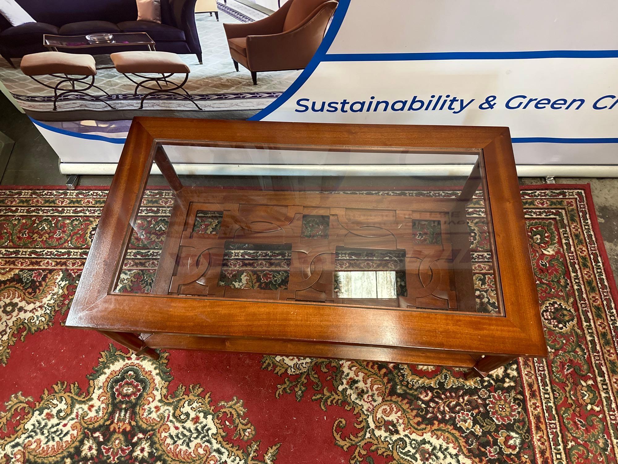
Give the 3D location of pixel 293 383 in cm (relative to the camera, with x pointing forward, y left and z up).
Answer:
(132, 6, -55)

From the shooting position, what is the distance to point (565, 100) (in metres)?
1.33

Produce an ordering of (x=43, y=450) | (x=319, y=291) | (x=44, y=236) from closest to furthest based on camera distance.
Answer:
(x=319, y=291) < (x=43, y=450) < (x=44, y=236)

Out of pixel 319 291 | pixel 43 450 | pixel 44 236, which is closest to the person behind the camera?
pixel 319 291

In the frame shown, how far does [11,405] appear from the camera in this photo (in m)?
1.30

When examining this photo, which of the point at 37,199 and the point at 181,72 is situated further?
the point at 37,199

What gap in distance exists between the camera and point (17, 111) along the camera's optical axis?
79.4 inches

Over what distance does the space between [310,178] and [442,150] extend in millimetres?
428

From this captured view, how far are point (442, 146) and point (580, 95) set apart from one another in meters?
0.65

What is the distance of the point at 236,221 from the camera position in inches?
48.3

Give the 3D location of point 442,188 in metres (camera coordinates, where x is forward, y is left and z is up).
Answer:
(1.22, -0.45, 0.15)

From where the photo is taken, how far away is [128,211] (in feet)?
3.36

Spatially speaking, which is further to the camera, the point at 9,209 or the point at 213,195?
the point at 9,209

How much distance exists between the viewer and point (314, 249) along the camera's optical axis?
115cm

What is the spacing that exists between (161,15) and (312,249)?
33.8 inches

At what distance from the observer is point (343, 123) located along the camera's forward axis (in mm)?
1271

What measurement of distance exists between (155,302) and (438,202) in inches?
36.7

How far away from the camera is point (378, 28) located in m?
1.10

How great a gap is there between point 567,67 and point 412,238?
77cm

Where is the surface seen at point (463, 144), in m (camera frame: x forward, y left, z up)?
(1.10, -0.47, 0.26)

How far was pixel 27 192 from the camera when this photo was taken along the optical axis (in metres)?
1.76

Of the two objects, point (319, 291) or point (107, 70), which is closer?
point (319, 291)

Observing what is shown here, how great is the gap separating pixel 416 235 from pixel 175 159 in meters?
0.82
